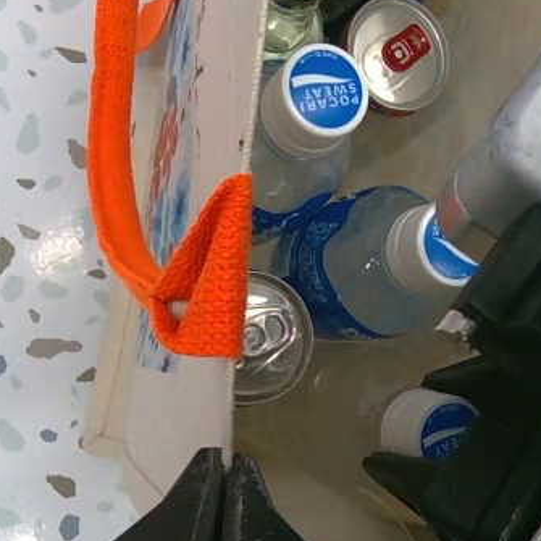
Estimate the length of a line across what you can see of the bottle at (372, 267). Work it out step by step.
Real size ~ 6.1 cm
Opposite edges: (327, 206), (416, 327)
Size in the image = sqrt((416 - 327)**2 + (327 - 206)**2) = 150 px
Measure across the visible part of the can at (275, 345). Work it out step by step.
Real size ~ 4.8 cm
Opposite edges: (268, 399), (284, 283)
Size in the image = sqrt((284 - 268)**2 + (399 - 283)**2) = 117 px
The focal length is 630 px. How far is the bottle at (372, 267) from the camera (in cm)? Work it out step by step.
Depth = focal length * real size / size in the image = 630 * 6.1 / 150 = 25.6 cm
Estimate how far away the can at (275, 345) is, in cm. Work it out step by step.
Depth = focal length * real size / size in the image = 630 * 4.8 / 117 = 25.8 cm
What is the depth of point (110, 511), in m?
0.385
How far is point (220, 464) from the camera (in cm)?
13.0
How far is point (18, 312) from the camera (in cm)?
36.6
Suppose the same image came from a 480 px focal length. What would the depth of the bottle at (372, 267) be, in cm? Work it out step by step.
Depth = focal length * real size / size in the image = 480 * 6.1 / 150 = 19.5 cm
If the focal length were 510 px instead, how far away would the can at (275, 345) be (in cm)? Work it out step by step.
Depth = focal length * real size / size in the image = 510 * 4.8 / 117 = 20.9 cm
